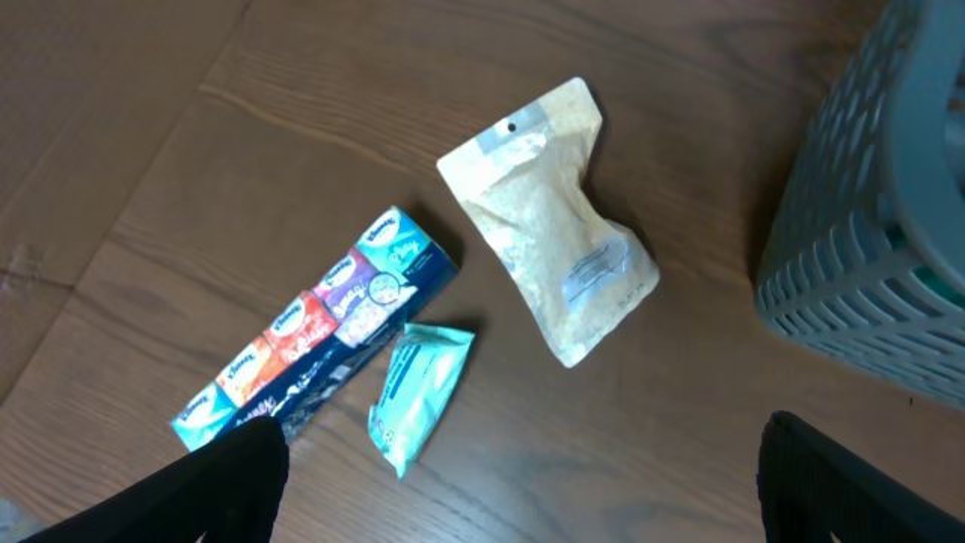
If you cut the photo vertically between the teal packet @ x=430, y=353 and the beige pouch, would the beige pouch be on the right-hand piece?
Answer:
Yes
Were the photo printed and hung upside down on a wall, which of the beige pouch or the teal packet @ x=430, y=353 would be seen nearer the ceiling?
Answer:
The teal packet
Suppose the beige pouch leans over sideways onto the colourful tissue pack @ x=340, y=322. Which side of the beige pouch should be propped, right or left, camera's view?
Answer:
Left
